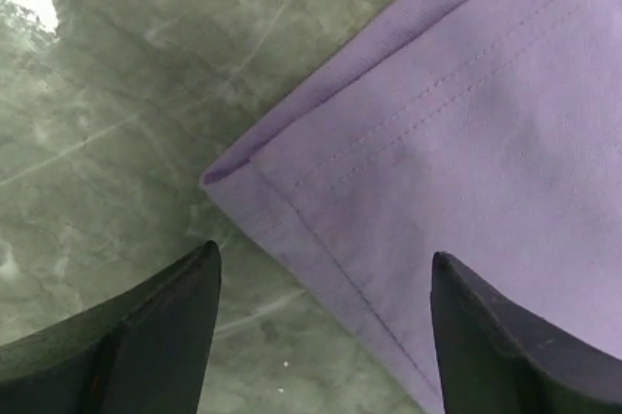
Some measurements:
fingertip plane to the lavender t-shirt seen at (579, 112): 3.9 cm.
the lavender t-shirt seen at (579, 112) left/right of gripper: Right.
